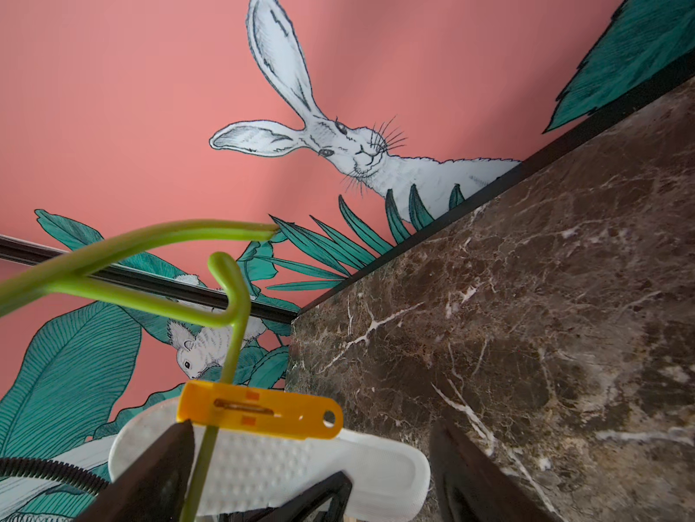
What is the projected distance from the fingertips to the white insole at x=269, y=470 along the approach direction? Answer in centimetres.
about 5.3 centimetres

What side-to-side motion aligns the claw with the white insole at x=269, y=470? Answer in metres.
0.026 metres to the left

